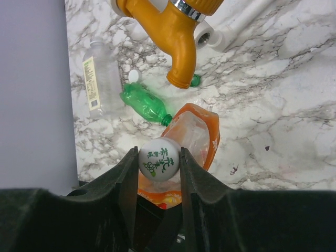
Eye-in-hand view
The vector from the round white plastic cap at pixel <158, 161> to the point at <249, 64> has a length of 34.5 cm.
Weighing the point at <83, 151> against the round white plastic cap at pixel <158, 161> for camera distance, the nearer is the round white plastic cap at pixel <158, 161>.
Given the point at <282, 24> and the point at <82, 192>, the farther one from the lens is the point at <282, 24>.
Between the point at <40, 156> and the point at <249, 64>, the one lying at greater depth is the point at <40, 156>.
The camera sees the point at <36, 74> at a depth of 69.5 cm.
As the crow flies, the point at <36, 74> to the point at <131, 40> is 37.4 cm.
